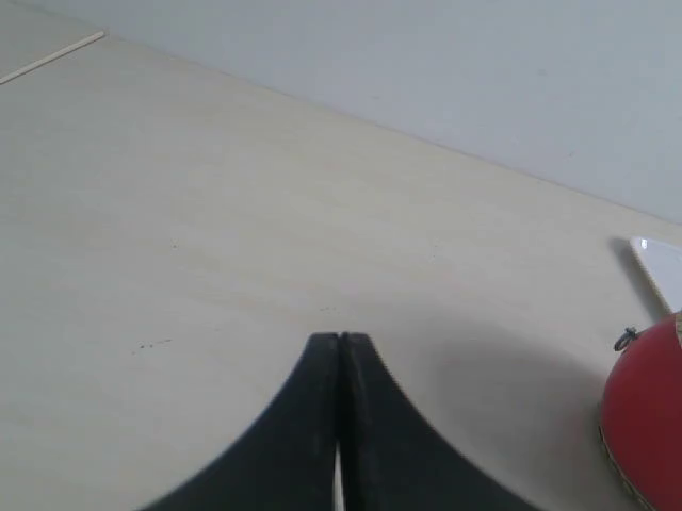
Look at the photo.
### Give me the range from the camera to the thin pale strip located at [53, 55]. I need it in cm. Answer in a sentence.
The distance between the lens and the thin pale strip located at [53, 55] is 57.2 cm.

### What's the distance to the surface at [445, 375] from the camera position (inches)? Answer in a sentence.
In this image, the depth of the surface at [445, 375] is roughly 14.3 in.

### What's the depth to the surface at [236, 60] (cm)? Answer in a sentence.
Along the camera's viewing axis, the surface at [236, 60] is 64.1 cm out.

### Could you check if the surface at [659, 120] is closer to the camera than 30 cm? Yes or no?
No.

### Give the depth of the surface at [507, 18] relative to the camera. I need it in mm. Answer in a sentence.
The z-distance from the camera to the surface at [507, 18] is 561 mm.

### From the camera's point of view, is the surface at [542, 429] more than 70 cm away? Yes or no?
No.

